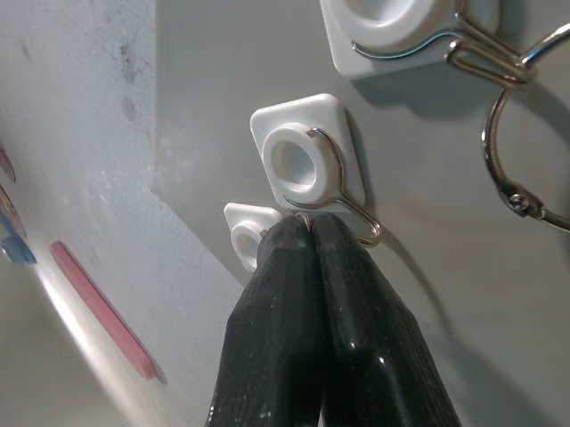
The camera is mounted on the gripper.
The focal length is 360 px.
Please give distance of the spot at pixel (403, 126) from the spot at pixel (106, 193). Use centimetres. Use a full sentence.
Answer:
Measured point to point, the spot at pixel (403, 126) and the spot at pixel (106, 193) are 30.0 cm apart.
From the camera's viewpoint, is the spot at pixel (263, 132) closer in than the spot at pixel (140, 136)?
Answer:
yes
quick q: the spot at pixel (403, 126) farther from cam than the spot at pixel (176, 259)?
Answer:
no
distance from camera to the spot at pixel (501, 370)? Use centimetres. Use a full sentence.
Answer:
Measured from the camera, the spot at pixel (501, 370) is 10.9 cm away.
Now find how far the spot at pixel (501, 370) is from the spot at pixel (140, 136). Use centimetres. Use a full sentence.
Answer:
Measured point to point, the spot at pixel (140, 136) and the spot at pixel (501, 370) are 21.4 cm apart.
